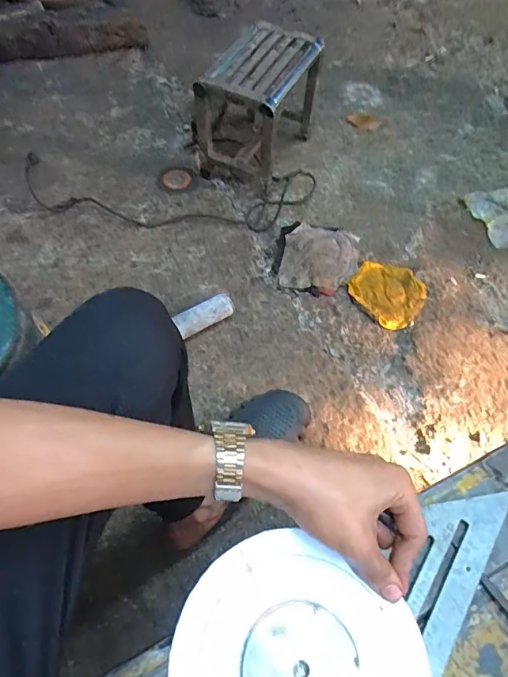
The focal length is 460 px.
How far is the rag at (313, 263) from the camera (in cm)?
107.8
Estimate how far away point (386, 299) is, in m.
1.042
